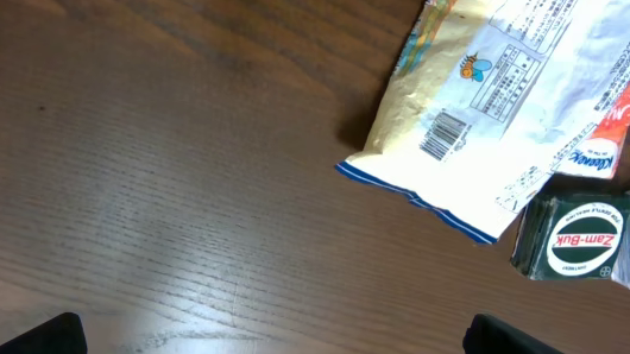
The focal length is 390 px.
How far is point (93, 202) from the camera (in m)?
0.248
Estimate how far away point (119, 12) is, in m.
0.216
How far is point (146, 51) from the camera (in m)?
0.224
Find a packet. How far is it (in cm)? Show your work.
Location: (523, 55)
Endpoints: (411, 36), (591, 134)
Span in the image = √((591 − 411)² + (134 − 36)²) = 205 px
True span ≈ 11.1 cm
Depth = focal length × true span ÷ span in the image = 390 × 11.1 ÷ 205 = 21.1 cm
